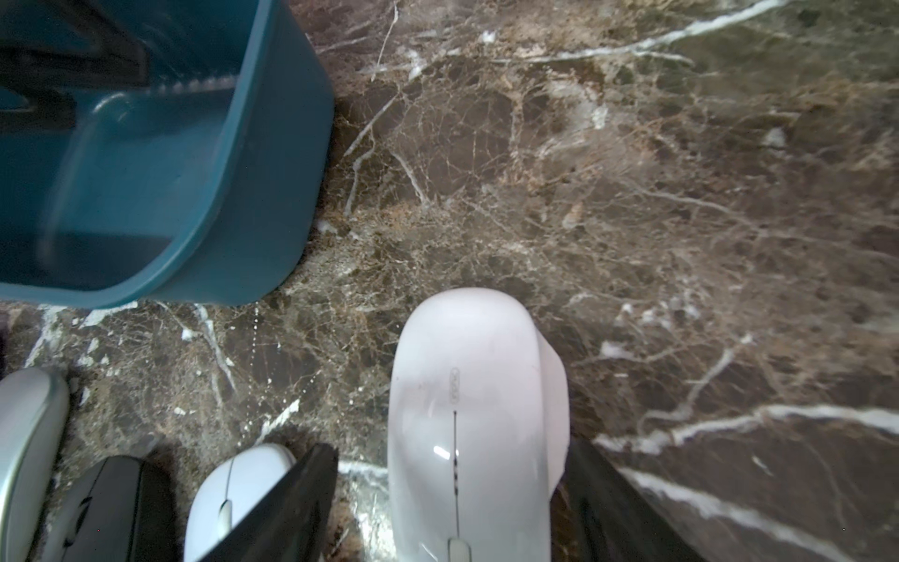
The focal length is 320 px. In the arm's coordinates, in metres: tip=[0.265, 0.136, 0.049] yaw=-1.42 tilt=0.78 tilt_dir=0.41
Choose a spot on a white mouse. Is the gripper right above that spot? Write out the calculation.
White mouse: at (476, 389)
Where the gripper would land: (453, 456)
Error right in the image: about 0.008 m
Error up in the image: about 0.020 m
Image right, in the arm's axes = (cos(yaw), sin(yaw)) = (cos(-1.42), sin(-1.42)) = (0.150, -0.989)
Image up, in the arm's axes = (-sin(yaw), cos(yaw)) = (0.989, 0.150)
Move = error right * image right + error up * image up = 0.008 * (0.150, -0.989) + 0.020 * (0.989, 0.150) = (0.021, -0.005) m
Target = tip + move = (0.265, 0.136) + (0.021, -0.005) = (0.286, 0.131) m
Length of the move = sqrt(0.021^2 + (-0.005)^2) = 0.022 m
Lined up (within 0.02 m)? 0.022 >= 0.02, so no
